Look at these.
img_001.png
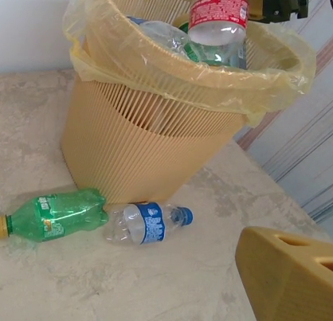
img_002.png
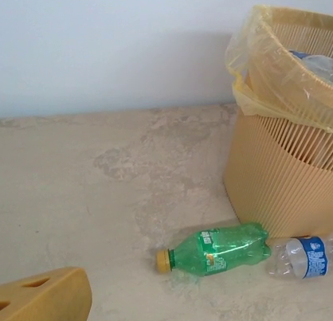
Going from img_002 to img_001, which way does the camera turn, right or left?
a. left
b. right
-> b
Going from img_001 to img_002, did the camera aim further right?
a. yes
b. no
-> b
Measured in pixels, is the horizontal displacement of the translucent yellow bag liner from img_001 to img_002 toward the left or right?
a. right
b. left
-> a
